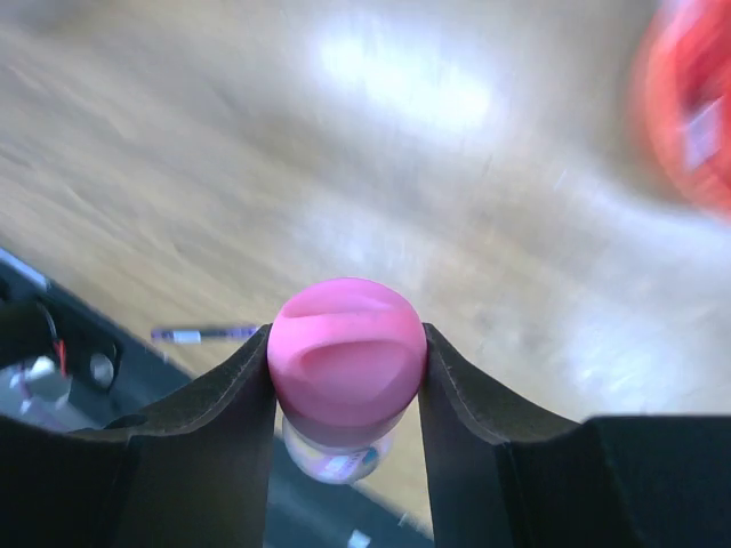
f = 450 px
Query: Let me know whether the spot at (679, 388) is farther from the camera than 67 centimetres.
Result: No
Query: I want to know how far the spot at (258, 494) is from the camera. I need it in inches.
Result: I'd say 4 inches.
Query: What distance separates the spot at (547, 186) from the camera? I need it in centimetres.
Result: Around 29 centimetres.
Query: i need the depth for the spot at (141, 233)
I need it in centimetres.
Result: It's about 41 centimetres away.
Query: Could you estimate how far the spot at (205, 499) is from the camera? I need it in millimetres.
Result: Estimated at 73 millimetres.
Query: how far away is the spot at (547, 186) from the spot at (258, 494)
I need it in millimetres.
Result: The distance is about 258 millimetres.
